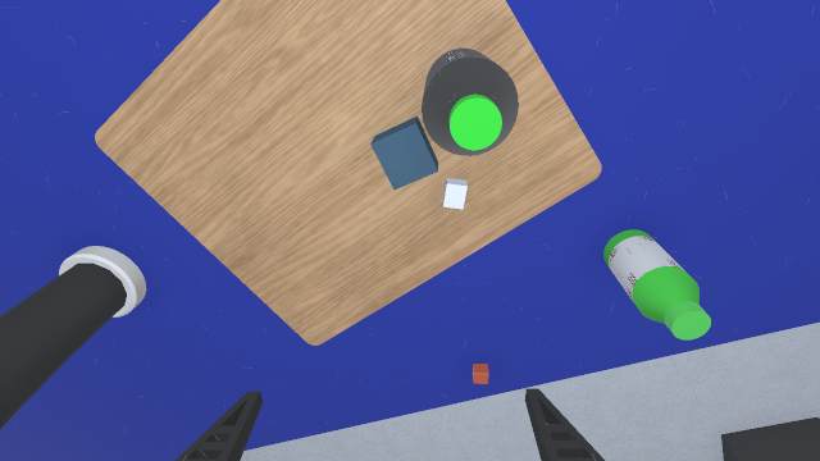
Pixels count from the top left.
distance gripper fingertips→the block at (455, 194)?
a) 30 cm
b) 62 cm
a
distance gripper fingertips→the block at (405, 153)?
a) 85 cm
b) 49 cm
c) 28 cm
c
distance gripper fingertips→the spot at (347, 264)?
a) 19 cm
b) 130 cm
c) 68 cm
d) 36 cm
d
distance gripper fingertips→the cube at (481, 373)?
a) 42 cm
b) 89 cm
c) 188 cm
a
distance gripper fingertips→the bottle at (656, 283)?
a) 110 cm
b) 73 cm
c) 32 cm
d) 49 cm
c
